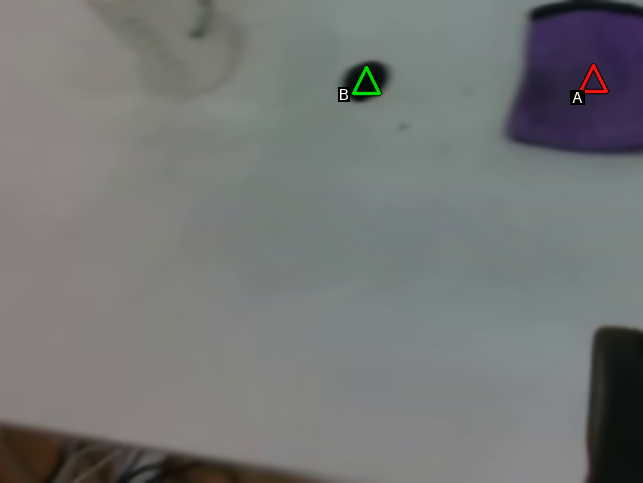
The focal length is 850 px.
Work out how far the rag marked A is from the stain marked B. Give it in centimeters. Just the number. 12.0
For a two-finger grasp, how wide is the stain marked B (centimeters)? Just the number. 2.8
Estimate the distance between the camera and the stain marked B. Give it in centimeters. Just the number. 45.6
